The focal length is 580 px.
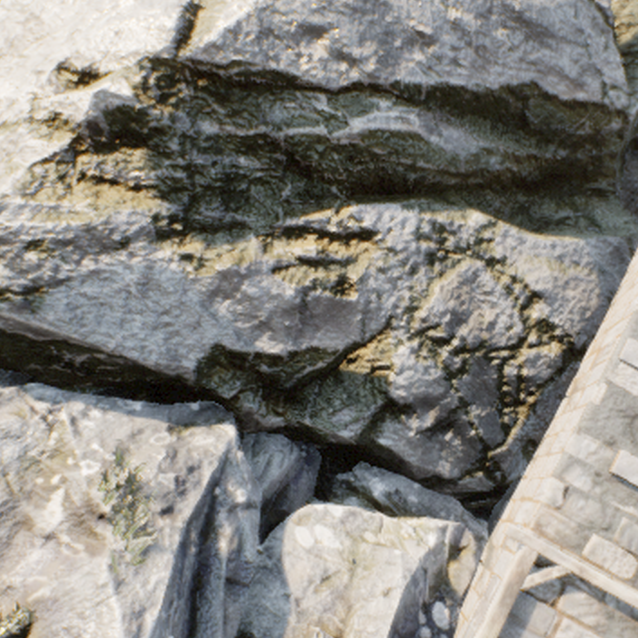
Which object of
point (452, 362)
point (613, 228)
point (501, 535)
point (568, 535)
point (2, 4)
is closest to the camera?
point (568, 535)

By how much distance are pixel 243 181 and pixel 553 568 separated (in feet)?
22.4

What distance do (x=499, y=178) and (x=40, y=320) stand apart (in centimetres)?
739

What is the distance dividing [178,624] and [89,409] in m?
3.02

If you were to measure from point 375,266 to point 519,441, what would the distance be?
365cm

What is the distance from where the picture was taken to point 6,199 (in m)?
8.02

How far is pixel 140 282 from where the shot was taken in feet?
26.5

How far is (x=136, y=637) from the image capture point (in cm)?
568

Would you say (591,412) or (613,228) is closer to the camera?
(591,412)

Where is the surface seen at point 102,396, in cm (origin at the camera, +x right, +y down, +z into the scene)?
(-279, 108, 814)

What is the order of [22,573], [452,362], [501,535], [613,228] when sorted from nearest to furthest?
[22,573] → [501,535] → [452,362] → [613,228]

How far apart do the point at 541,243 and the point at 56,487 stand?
7.77 meters

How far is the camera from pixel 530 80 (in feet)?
31.9

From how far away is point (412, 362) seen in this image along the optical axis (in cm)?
876

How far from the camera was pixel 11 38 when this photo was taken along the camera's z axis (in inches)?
423

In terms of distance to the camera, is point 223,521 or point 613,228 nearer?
point 223,521

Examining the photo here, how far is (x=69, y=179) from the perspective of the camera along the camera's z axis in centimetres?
834

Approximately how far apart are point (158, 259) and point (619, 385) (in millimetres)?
6390

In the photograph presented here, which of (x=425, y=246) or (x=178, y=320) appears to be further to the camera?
(x=425, y=246)

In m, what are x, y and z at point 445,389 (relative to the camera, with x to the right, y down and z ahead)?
(2.00, 1.13, 8.81)

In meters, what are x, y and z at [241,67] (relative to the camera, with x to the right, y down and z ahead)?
(-0.96, -3.34, 8.57)

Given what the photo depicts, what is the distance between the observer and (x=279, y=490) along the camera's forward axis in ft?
28.2

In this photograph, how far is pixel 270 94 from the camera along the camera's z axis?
8830mm
